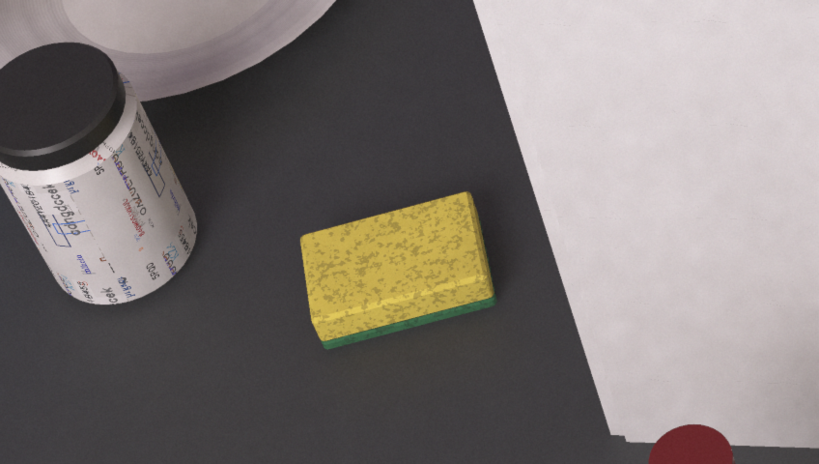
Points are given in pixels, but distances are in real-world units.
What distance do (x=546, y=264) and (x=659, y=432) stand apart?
0.408 ft

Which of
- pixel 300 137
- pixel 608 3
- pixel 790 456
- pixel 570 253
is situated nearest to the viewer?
pixel 608 3

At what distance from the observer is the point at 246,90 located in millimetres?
1311

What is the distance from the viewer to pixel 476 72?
127.8 centimetres

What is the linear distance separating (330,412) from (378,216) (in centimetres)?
10.4

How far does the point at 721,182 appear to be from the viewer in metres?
0.947

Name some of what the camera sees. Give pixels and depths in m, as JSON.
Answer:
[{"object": "sponge", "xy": [397, 271], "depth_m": 1.174}]

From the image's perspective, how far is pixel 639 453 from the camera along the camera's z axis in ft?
3.626

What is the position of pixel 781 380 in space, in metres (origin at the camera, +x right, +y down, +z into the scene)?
(0.161, 0.064, 1.047)

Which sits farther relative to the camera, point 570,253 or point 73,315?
point 73,315

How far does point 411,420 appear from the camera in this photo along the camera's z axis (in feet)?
3.766

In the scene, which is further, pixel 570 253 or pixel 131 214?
pixel 131 214

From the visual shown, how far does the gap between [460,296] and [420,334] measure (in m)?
0.029

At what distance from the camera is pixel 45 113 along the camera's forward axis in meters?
1.159

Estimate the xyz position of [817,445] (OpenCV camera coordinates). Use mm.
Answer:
(183, 95, 1082)

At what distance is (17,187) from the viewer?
45.93 inches

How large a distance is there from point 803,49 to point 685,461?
6.11 inches

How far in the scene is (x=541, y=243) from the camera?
119.6cm
